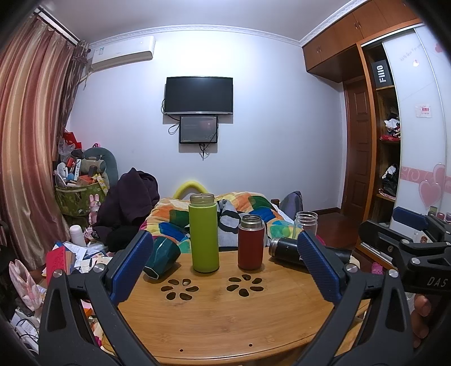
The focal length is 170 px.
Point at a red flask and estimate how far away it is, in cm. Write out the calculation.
Position in the image: (251, 243)
Opposite edges: (237, 241), (264, 243)
Apparent span = √((264 − 237)² + (243 − 241)²) = 27 px
Physical span ≈ 6.1 cm
Distance from the camera = focal length × physical span / apparent span = 170 × 6.1 / 27 = 38.4 cm
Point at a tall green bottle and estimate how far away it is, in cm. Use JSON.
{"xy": [203, 233], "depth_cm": 35.5}
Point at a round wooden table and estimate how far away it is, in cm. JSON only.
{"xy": [225, 315], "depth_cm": 23.0}
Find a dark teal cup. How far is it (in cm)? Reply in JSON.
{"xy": [161, 256], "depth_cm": 33.6}
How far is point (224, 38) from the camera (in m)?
1.617
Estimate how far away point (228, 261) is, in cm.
41.9
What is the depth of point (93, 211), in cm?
91.2
